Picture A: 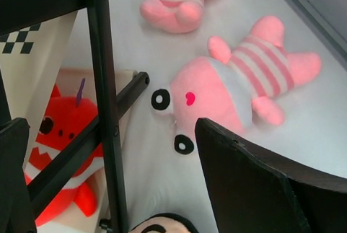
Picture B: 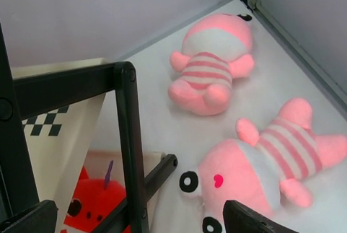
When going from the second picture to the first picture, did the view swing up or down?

down

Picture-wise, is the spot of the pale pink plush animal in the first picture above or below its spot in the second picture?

above

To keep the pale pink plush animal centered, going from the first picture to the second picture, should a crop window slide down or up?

down

